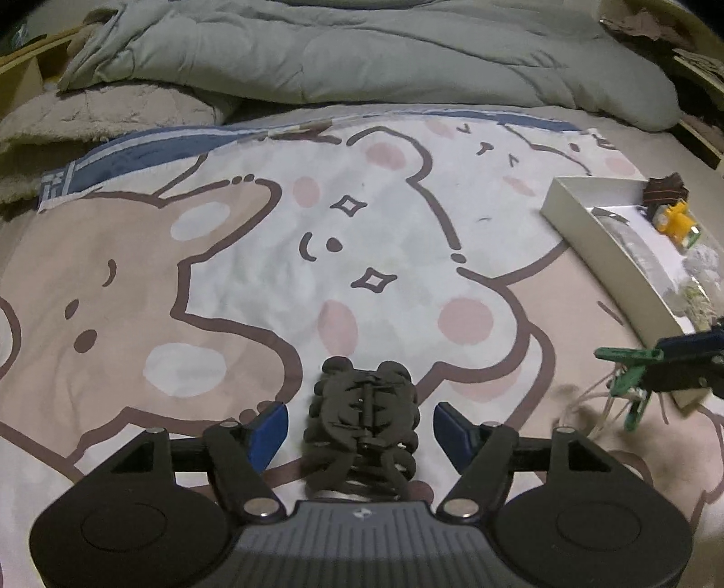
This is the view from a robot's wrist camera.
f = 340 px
- Check the photo: how much farther is pixel x=342, y=318 than pixel x=485, y=504 (millimetres)?
- 181 millimeters
- Compared with pixel x=207, y=197, is the bear-print bed sheet at x=254, y=279 farther from the camera?
- no
- Measure how far the bear-print bed sheet at x=254, y=279 and pixel x=342, y=318 are from each other. Give it in millimetres.
- 83 millimeters
- Pixel x=548, y=101 is it farther from camera than pixel x=259, y=104?
- yes
